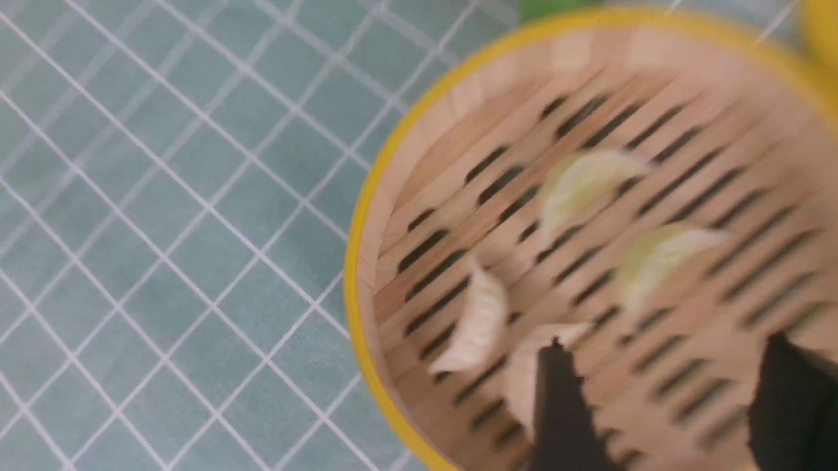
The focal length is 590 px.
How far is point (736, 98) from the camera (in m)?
0.26
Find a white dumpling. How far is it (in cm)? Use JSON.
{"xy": [478, 329], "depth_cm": 24.7}
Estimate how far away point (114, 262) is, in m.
0.36
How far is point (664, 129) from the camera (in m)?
0.27
